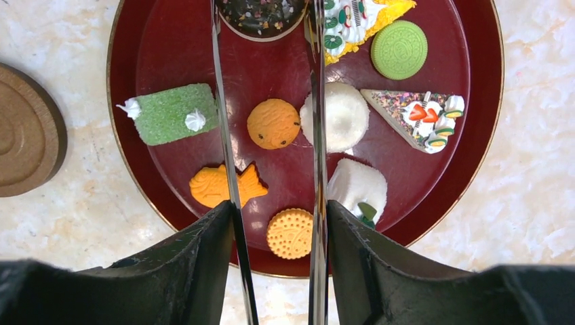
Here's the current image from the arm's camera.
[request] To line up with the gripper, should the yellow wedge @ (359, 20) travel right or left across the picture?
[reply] left
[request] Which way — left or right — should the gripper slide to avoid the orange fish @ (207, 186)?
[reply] right
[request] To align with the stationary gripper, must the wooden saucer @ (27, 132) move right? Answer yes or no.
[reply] Yes
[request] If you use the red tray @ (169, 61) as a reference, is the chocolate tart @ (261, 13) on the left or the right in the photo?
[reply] right
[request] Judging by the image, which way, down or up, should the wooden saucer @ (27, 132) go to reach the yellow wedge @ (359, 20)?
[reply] up
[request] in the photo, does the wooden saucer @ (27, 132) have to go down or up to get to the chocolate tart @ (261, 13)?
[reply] up
